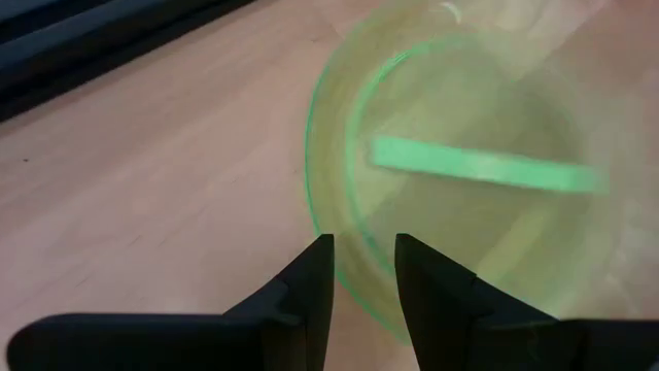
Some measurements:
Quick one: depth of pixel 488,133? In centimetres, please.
16cm.
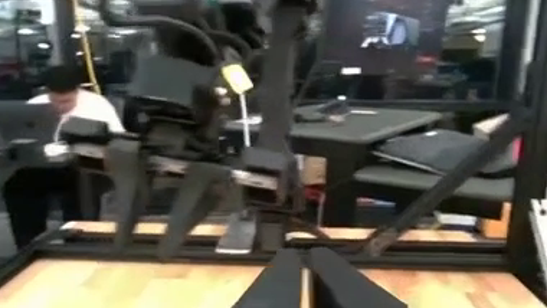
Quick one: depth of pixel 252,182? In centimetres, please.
37cm.
